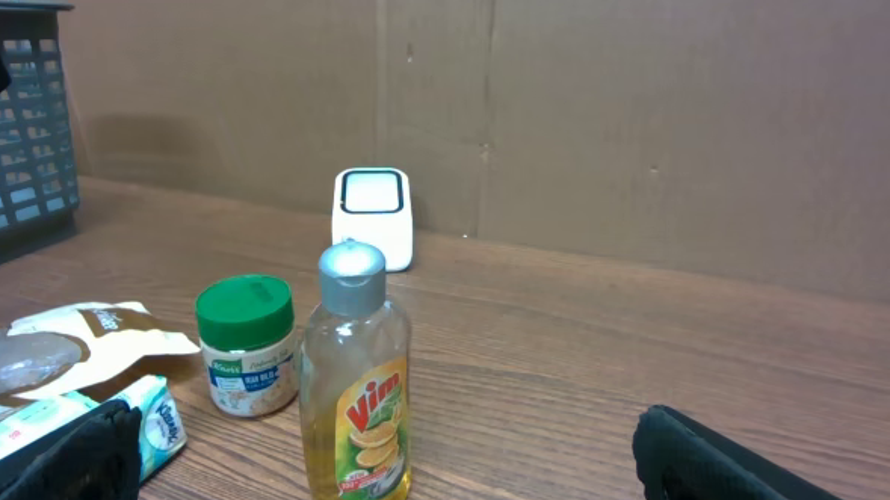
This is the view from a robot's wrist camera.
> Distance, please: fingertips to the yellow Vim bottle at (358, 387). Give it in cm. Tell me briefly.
The distance separating the yellow Vim bottle at (358, 387) from the fingertips is 14.1 cm.
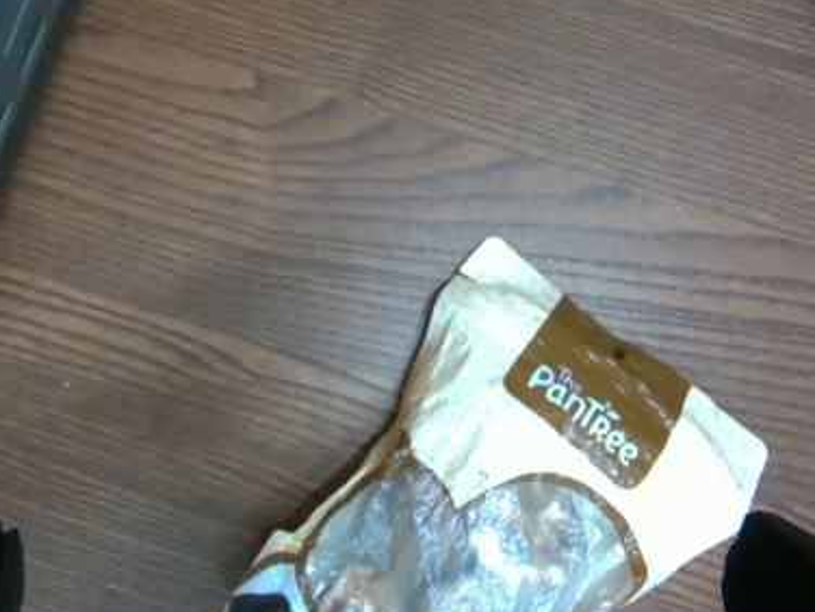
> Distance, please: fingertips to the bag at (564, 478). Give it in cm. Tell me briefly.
The distance separating the bag at (564, 478) from the fingertips is 21.3 cm.
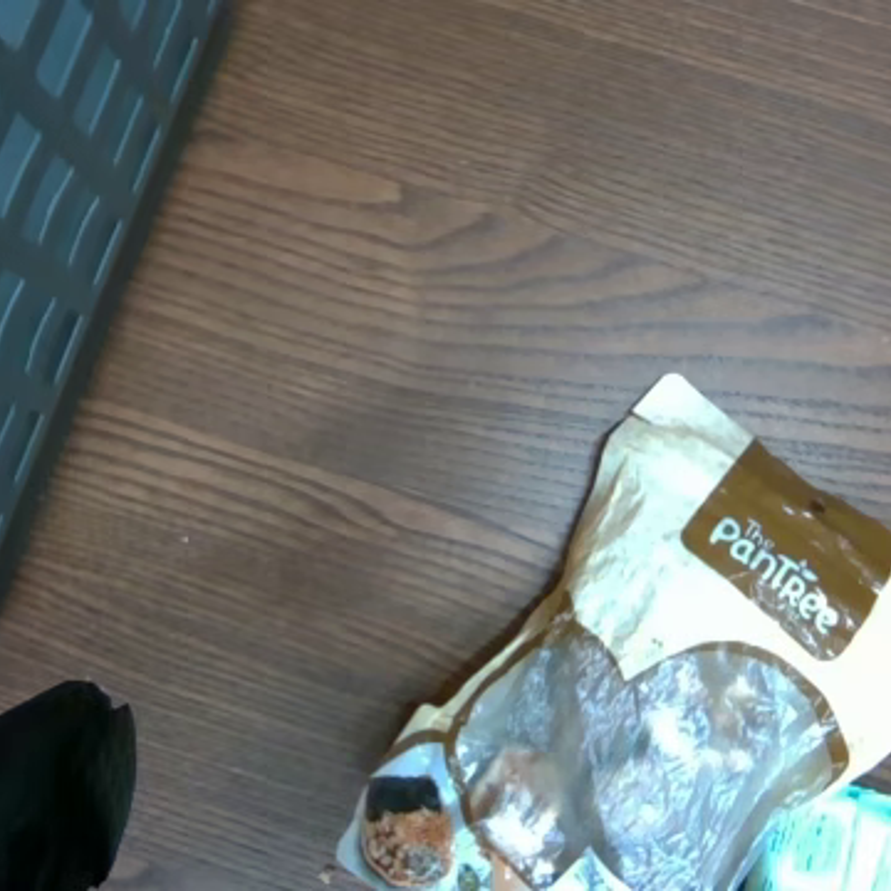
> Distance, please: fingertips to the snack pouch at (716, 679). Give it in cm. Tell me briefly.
The distance separating the snack pouch at (716, 679) from the fingertips is 20.9 cm.
